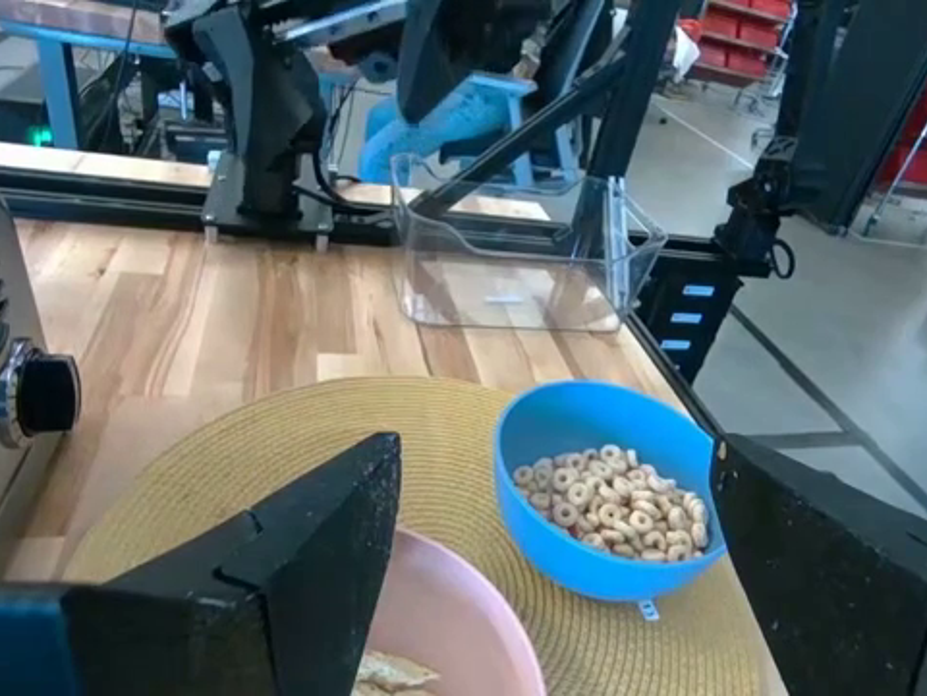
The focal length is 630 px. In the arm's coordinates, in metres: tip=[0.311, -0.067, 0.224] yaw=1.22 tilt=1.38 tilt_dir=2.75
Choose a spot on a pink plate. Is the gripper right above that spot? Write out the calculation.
Pink plate: pixel (447, 625)
Spot straight below the gripper: below the image
Error right in the image ≈ 0.000 m
Error up in the image ≈ 0.123 m
Image right, in the arm's axes = (cos(yaw), sin(yaw)) = (cos(1.22), sin(1.22)) = (0.344, 0.939)
Image up, in the arm's axes = (-sin(yaw), cos(yaw)) = (-0.939, 0.344)
Move = error right × image right + error up × image up = 0.000 × (0.344, 0.939) + 0.123 × (-0.939, 0.344) = (-0.115, 0.042) m
Goal = tip + move = (0.311, -0.067) + (-0.115, 0.042) = (0.196, -0.025) m
Length of the move = √((-0.115)² + 0.042²) = 0.122 m
Lined up (within 0.02 m)? 0.122 ≥ 0.02, so no
